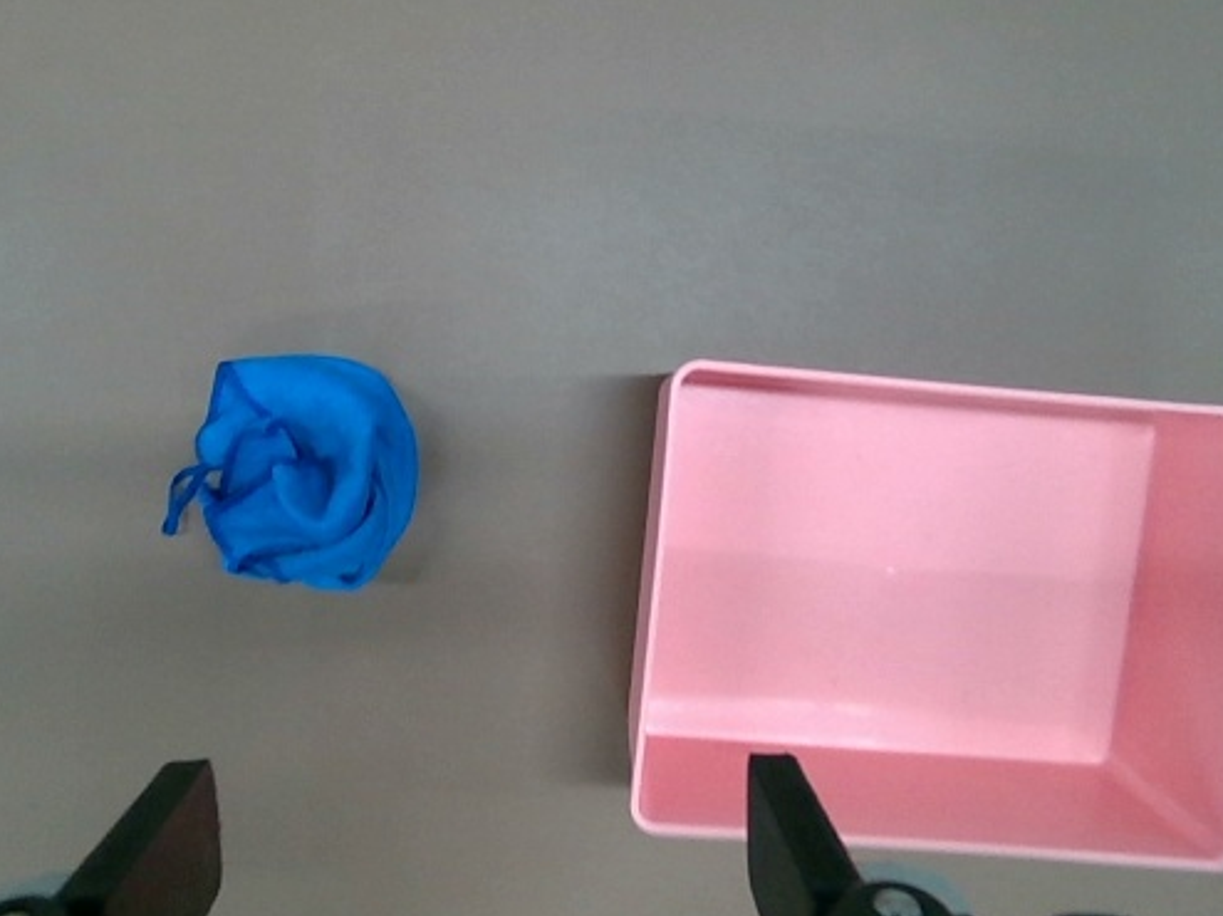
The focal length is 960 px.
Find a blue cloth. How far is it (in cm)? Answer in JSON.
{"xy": [300, 481], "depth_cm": 52.8}
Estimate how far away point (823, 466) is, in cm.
57.2
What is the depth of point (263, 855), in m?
0.592
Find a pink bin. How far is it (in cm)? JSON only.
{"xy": [993, 605], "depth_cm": 58.3}
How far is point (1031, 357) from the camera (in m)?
0.569
